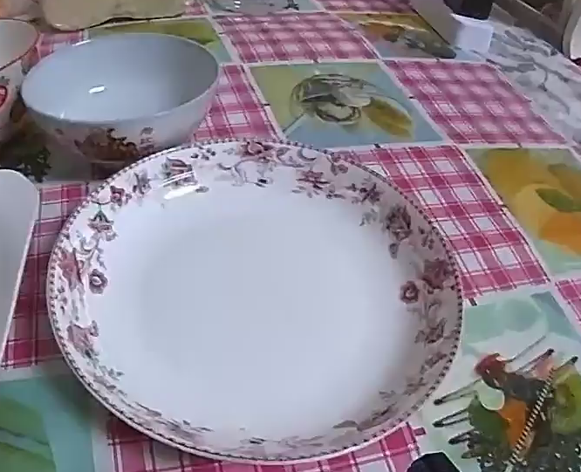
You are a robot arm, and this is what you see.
please estimate depth for the spot at pixel <367, 349>
Options: 228 mm | 486 mm
Answer:
228 mm
Give the depth of the spot at pixel <104, 7> relative to the camera.
Options: 2017 mm | 949 mm | 447 mm
Answer:
447 mm
how far is the spot at pixel <166, 78> from the spot at pixel <99, 457> in real life
Options: 389 mm | 238 mm
Answer:
238 mm
Need to know the nearer one: the spot at pixel <140, 63> or the spot at pixel <99, 457>.
Options: the spot at pixel <140, 63> | the spot at pixel <99, 457>
Answer:
the spot at pixel <99, 457>
From the spot at pixel <399, 70>, how far is the spot at pixel <367, 349>?
Options: 564 mm | 291 mm
Answer:
291 mm
What's the range from the camera to the spot at pixel <30, 362>?
Options: 36 mm | 116 mm | 207 mm | 65 mm
Answer:
207 mm
What distance is there between the spot at pixel <140, 63> and the spot at pixel <104, 7>?
Options: 171 mm | 295 mm | 507 mm | 99 mm
Answer:
171 mm
How far is the spot at pixel <166, 78> from me, looking through this camera?
Options: 330 mm | 2848 mm | 1388 mm | 677 mm
Answer:
330 mm
